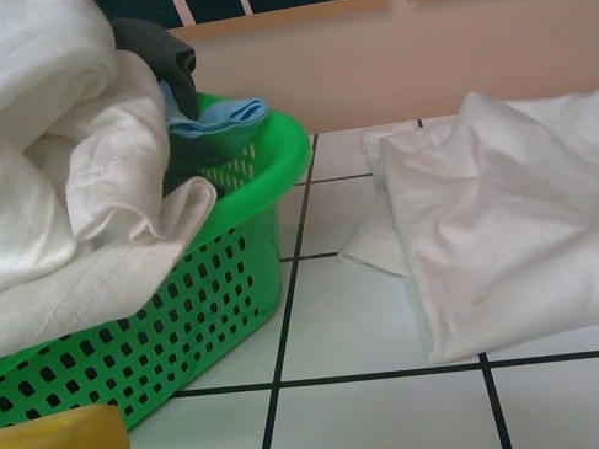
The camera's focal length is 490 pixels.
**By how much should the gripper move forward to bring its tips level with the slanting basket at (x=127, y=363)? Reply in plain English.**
About 3.4 inches, forward only.

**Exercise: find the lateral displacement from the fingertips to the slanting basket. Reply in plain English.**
Maybe 3.7 inches to the left.

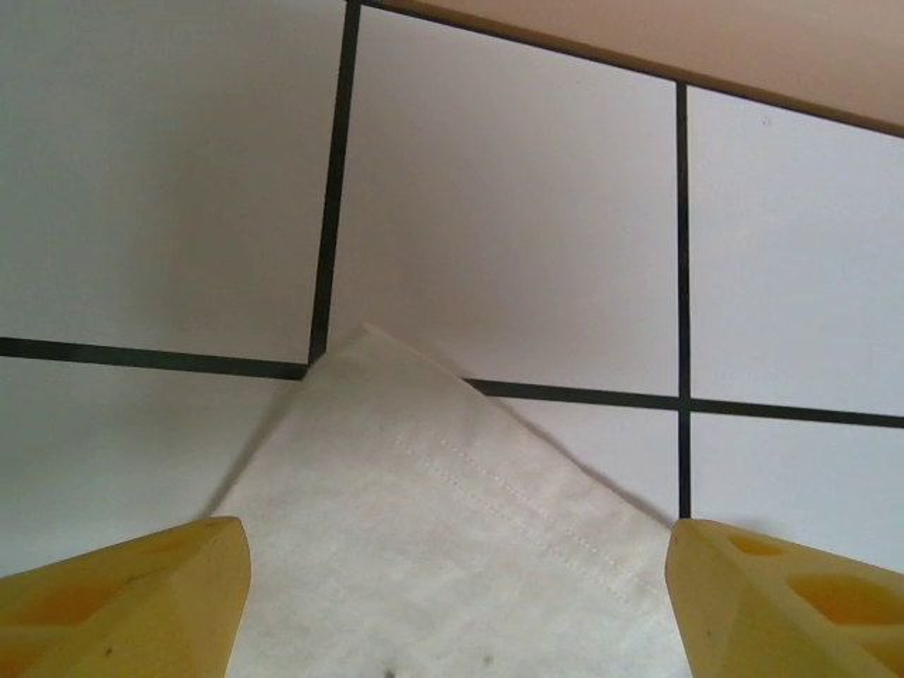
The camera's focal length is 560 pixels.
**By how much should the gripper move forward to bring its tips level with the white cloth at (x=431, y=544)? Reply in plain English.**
About 1.1 inches, forward only.

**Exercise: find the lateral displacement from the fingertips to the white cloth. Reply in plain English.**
Maybe 0.2 inches to the left.

